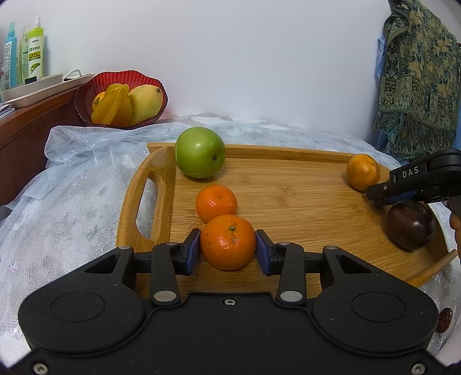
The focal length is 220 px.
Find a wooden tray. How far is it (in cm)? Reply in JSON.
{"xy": [296, 194], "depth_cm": 24.7}
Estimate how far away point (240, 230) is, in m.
0.136
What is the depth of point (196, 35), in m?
0.481
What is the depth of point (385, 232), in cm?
20.2
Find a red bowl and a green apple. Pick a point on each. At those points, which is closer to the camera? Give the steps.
Red bowl: pixel (85, 94), depth ≈ 37.9 cm
Green apple: pixel (199, 148), depth ≈ 22.0 cm
Depths: 22.0 < 37.9
Closer to the camera: green apple
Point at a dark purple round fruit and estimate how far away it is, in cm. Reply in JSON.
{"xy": [410, 223], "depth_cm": 16.2}
